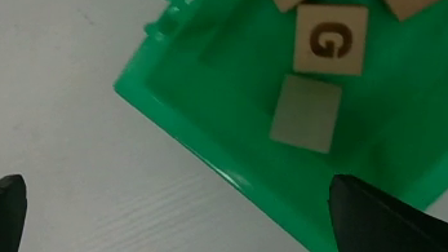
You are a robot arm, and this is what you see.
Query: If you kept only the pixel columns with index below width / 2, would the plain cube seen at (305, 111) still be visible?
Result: No
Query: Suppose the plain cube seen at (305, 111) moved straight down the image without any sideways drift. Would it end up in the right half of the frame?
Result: Yes
